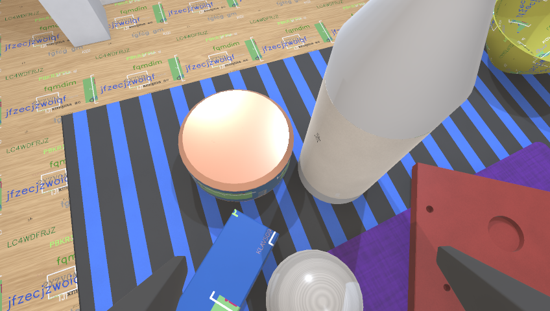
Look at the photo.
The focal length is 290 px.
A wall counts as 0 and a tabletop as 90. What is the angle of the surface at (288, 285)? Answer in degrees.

51

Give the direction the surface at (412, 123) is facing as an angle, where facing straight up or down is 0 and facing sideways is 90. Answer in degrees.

90

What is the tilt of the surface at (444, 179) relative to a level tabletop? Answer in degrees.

0

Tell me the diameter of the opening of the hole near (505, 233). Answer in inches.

1.0

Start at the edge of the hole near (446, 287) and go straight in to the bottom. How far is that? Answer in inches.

0.2

